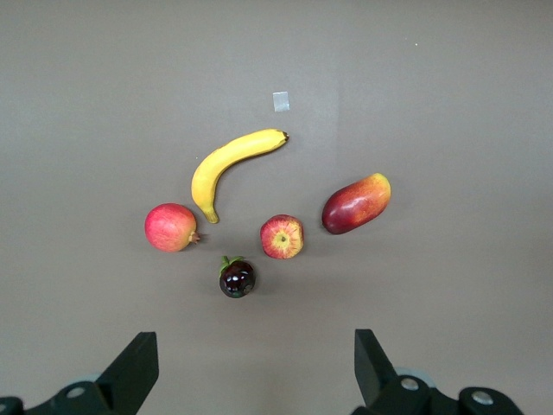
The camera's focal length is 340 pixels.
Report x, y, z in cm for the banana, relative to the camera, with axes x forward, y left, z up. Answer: (51.8, 2.6, 10.7)
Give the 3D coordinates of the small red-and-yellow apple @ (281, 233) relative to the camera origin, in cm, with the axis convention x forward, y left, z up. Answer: (50.5, -0.3, -3.3)
